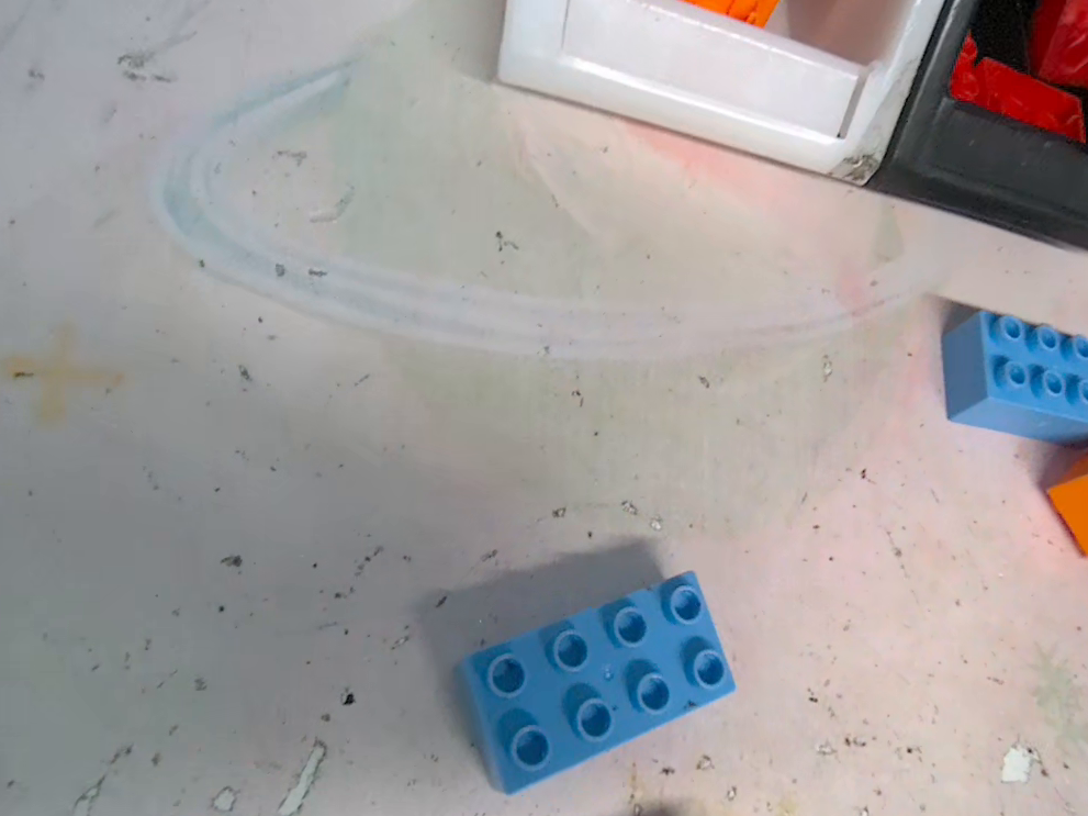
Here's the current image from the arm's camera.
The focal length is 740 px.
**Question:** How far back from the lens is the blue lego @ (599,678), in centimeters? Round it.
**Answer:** 18 centimeters, roughly.

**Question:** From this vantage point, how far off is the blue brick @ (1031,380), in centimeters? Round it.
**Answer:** Approximately 25 centimeters.

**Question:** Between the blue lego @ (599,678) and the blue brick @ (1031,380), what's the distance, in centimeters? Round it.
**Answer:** That's roughly 18 centimeters.

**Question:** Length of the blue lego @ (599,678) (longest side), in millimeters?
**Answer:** I'd guess 64 millimeters.

